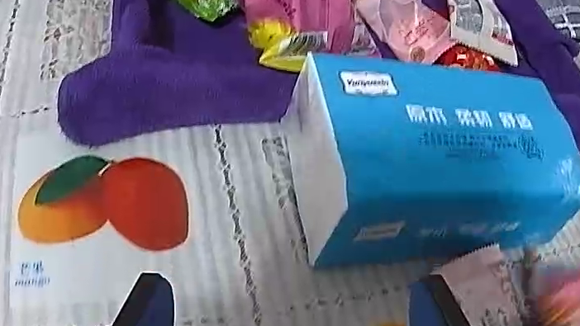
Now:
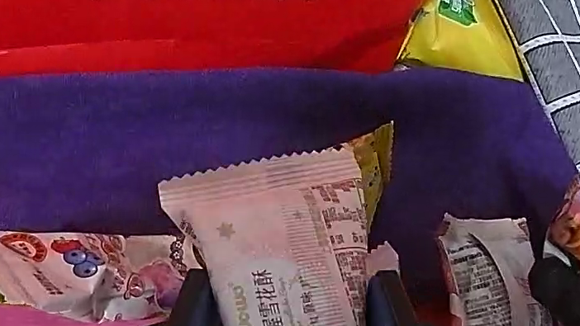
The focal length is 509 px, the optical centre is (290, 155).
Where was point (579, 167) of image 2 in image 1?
out of view
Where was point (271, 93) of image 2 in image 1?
out of view
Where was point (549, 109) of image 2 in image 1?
out of view
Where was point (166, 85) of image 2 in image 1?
out of view
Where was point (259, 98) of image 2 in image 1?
out of view
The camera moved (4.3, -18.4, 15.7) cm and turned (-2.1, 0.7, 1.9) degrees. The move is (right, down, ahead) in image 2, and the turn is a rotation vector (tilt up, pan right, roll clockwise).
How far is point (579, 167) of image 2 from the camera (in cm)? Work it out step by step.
Same point in image 1: out of view, so can't triangulate
Estimated depth ≈ 26.1 cm
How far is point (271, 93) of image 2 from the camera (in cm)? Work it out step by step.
Same point in image 1: out of view, so can't triangulate
Estimated depth ≈ 24.0 cm
